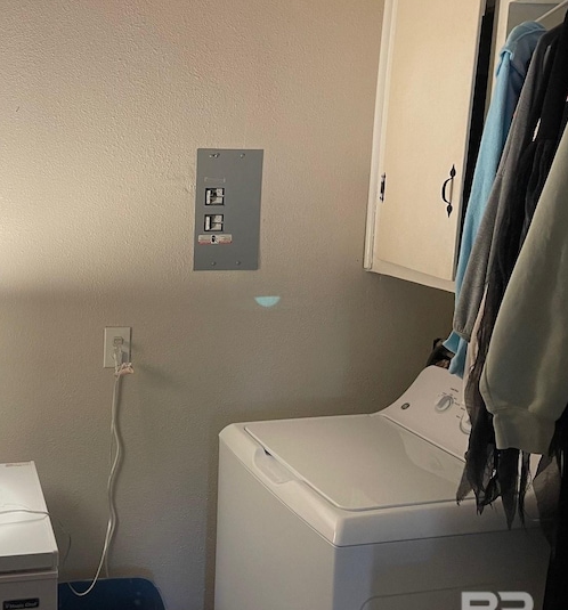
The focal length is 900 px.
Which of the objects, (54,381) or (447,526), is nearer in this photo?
(447,526)

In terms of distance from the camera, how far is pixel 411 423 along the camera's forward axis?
7.42ft

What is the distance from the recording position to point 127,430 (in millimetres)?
2296

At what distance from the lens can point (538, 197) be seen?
57.2 inches

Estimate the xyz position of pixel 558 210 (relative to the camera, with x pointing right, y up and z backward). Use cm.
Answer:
(41, 14, -137)

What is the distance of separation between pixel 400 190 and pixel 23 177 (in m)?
0.91

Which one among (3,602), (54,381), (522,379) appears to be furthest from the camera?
(54,381)

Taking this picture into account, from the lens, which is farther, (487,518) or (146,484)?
(146,484)

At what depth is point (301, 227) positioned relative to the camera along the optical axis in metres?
2.39

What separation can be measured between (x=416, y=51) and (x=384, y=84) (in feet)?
0.69

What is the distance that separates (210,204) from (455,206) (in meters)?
0.66

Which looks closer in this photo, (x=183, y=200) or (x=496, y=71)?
(x=496, y=71)

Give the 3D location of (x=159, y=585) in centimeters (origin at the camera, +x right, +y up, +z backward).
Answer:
(-33, -74, -239)

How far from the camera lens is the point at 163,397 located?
2322 mm

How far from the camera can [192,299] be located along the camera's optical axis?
2.32 meters

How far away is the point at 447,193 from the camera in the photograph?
1964mm

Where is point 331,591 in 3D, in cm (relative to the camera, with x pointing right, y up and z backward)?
(9, -53, -167)

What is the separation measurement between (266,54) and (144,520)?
1.24 metres

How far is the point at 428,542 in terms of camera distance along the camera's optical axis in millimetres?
1743

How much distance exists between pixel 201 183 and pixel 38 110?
43 centimetres

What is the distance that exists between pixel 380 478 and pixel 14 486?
827mm

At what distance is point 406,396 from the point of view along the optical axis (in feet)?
7.71

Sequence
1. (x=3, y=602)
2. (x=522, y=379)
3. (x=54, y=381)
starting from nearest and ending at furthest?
(x=522, y=379)
(x=3, y=602)
(x=54, y=381)
